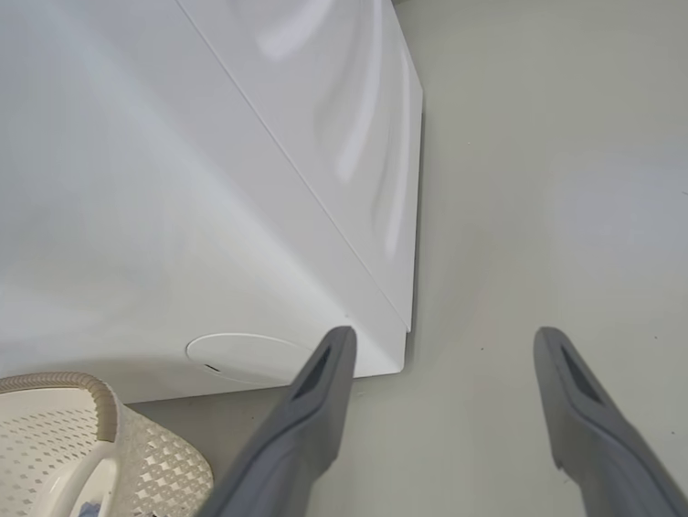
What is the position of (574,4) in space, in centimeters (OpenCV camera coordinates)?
(32.6, -36.6, 58.7)

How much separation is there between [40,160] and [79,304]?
0.461ft

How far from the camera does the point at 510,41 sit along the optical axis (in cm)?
60.5

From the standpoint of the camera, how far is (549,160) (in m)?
0.453

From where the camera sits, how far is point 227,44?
22.6cm

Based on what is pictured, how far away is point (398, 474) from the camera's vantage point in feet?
1.152

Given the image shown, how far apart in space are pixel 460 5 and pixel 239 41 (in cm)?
63.5

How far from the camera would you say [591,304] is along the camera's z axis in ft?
1.129

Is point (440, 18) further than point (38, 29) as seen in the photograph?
Yes

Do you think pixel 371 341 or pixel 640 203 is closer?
pixel 371 341

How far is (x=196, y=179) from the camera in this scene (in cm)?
21.1

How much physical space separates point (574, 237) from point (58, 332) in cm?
43.3

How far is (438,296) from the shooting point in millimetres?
424

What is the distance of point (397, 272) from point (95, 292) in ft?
0.722

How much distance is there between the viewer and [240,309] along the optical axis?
0.312m

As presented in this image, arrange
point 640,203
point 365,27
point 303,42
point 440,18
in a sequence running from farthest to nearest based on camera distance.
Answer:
point 440,18, point 365,27, point 640,203, point 303,42

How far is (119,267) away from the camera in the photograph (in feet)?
0.921

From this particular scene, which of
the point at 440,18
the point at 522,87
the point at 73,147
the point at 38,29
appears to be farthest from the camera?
the point at 440,18

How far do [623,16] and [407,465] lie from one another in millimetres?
599

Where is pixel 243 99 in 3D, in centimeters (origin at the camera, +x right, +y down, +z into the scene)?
(-4.7, -7.7, 23.1)

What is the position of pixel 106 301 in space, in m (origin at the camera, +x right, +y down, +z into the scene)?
(-0.152, 0.028, 0.321)

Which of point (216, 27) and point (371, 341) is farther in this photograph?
point (371, 341)

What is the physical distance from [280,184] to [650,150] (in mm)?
371
